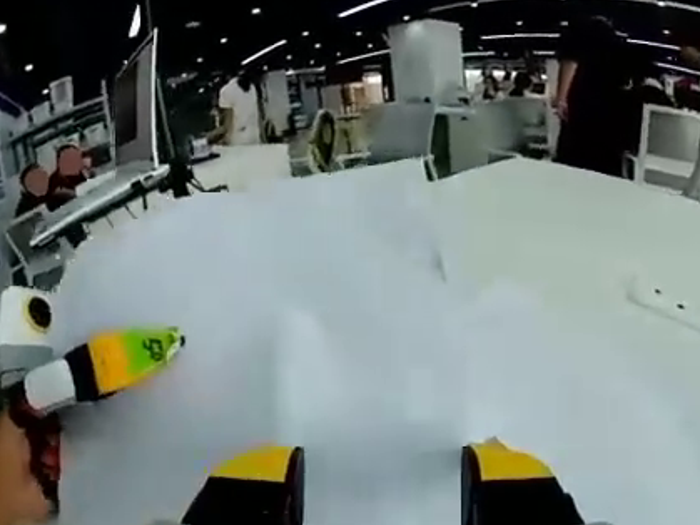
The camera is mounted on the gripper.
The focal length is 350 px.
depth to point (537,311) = 0.283 m
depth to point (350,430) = 0.205 m
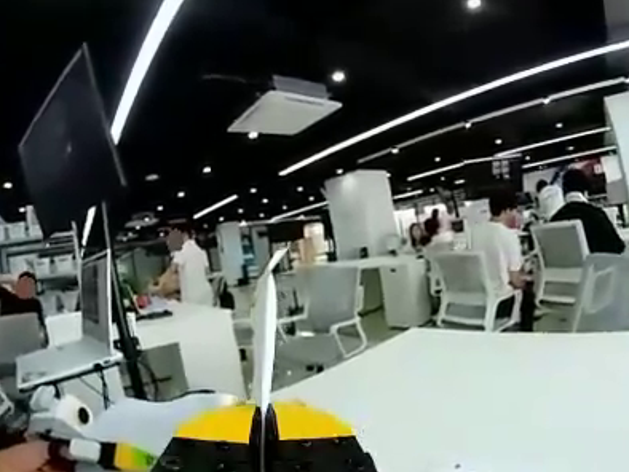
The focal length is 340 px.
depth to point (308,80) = 3.424 m
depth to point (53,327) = 1.386 m
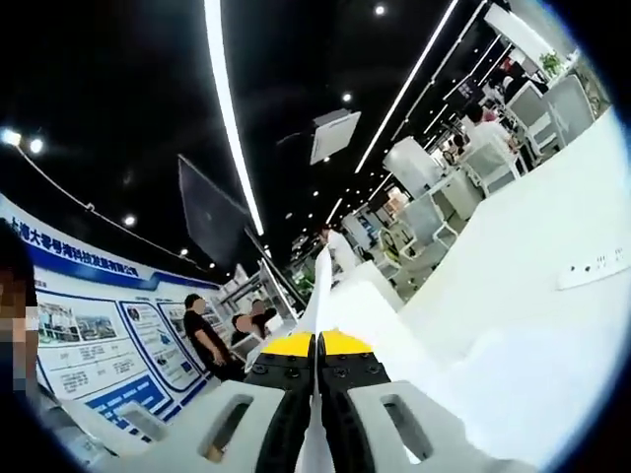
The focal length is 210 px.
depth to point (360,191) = 5.130 m
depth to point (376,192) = 5.148 m
